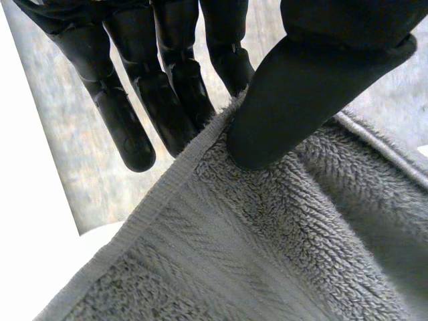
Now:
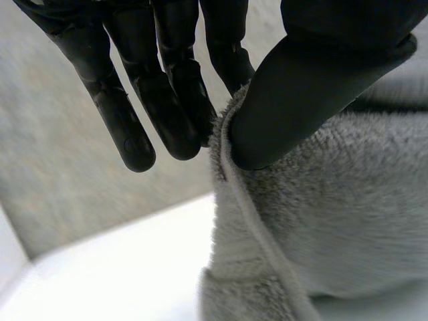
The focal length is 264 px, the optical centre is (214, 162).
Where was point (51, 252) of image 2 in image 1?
[100, 228]
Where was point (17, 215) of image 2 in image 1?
[72, 187]
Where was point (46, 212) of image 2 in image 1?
[98, 188]
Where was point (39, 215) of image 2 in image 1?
[91, 190]
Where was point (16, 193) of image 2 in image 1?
[73, 166]
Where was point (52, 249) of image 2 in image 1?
[100, 225]
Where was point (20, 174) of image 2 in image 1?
[78, 148]
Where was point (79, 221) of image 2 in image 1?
[128, 200]
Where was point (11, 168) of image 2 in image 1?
[71, 142]
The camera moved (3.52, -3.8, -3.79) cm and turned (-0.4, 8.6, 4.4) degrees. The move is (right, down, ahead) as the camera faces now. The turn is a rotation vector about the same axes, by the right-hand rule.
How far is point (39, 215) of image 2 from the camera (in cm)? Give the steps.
Same point in image 1: (91, 190)
Lens distortion: small
Corrected for the turn = (91, 190) rotated by (0.4, -8.6, -4.4) degrees = (42, 202)
Parallax in y = 202 − 215 = -13 px
Pixels from centre = 202 − 162 = 40 px
Depth = (focal length × move down − pixels from centre × move ahead) ÷ parallax = (264 × (-3.8) − 40 × (-3.79)) ÷ (-13) = (-1003.2 − (-151.6)) ÷ (-13) = -851.6 ÷ (-13) = 65.5 cm
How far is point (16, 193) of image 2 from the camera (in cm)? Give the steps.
Same point in image 1: (73, 166)
Lens distortion: small
Corrected for the turn = (73, 166) rotated by (0.4, -8.6, -4.4) degrees = (18, 178)
Parallax in y = 178 − 193 = -15 px
Pixels from centre = 178 − 162 = 16 px
Depth = (focal length × move down − pixels from centre × move ahead) ÷ parallax = (264 × (-3.8) − 16 × (-3.79)) ÷ (-15) = (-1003.2 − (-60.64)) ÷ (-15) = -942.56 ÷ (-15) = 62.8 cm
